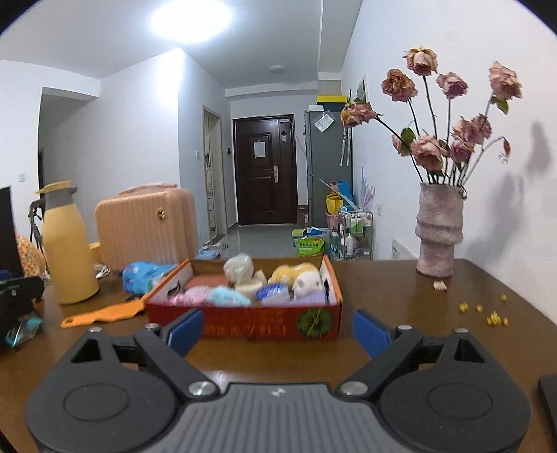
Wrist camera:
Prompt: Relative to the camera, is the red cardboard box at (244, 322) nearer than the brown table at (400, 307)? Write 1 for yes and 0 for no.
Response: 1

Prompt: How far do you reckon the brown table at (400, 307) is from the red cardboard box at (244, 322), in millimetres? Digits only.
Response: 306

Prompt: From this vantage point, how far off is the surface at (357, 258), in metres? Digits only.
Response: 2.162

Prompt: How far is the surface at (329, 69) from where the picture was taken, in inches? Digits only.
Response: 116.3

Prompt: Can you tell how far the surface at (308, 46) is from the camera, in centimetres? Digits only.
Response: 253.1

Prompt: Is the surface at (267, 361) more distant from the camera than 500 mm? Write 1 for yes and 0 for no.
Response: 0

